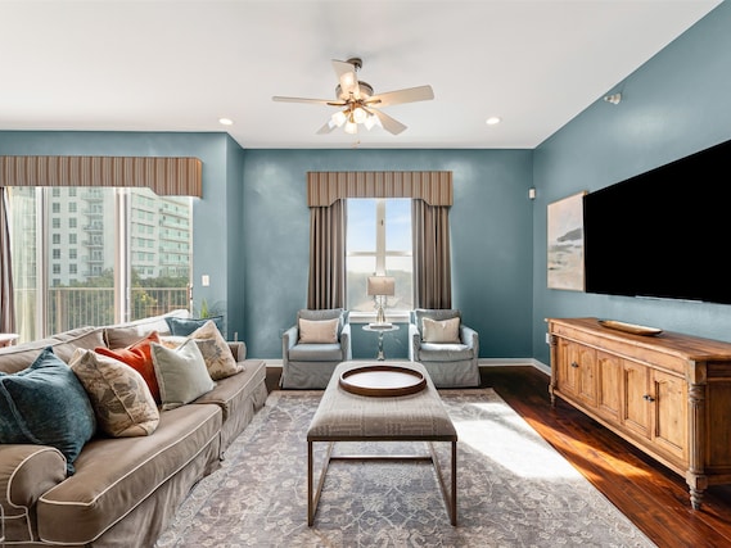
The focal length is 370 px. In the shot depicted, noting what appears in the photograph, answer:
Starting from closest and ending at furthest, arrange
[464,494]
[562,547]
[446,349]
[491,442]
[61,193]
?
[562,547]
[464,494]
[491,442]
[446,349]
[61,193]

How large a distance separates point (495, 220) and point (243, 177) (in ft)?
11.0

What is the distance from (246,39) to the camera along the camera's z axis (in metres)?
2.59

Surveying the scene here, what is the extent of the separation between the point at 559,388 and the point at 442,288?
1867mm

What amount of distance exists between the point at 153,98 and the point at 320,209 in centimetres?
206

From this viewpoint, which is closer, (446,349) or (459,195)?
(446,349)

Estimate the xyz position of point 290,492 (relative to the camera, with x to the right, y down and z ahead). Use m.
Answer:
(-0.42, 1.24, 2.11)

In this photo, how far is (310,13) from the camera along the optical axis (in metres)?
2.31

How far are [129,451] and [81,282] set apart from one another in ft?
12.9

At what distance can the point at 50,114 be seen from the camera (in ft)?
12.9

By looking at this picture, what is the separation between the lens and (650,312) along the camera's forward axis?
8.84ft

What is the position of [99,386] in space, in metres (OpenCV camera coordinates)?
(-1.29, 0.55, 1.86)

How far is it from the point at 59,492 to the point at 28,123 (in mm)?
4491

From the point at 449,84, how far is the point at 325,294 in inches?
110

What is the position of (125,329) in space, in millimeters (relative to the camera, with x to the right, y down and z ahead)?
(-1699, 392, 2691)

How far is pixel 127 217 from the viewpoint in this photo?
15.4 ft

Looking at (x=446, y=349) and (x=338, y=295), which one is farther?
(x=338, y=295)

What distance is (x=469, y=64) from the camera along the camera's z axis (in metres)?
2.82

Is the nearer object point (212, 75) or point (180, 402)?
point (180, 402)

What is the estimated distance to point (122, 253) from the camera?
4.68 metres

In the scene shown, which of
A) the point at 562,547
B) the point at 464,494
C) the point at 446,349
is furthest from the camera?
the point at 446,349

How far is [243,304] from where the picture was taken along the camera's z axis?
482 centimetres

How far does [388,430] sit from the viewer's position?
5.88ft
